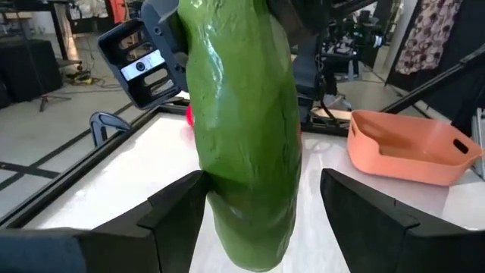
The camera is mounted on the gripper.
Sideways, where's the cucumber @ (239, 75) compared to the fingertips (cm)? 1.2 to the left
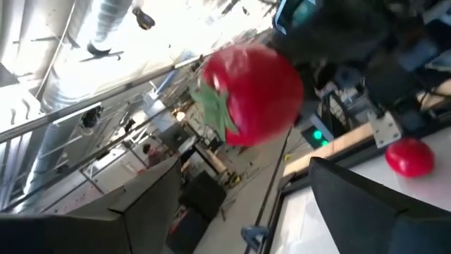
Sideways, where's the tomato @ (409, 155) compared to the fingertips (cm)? 29.2 to the right
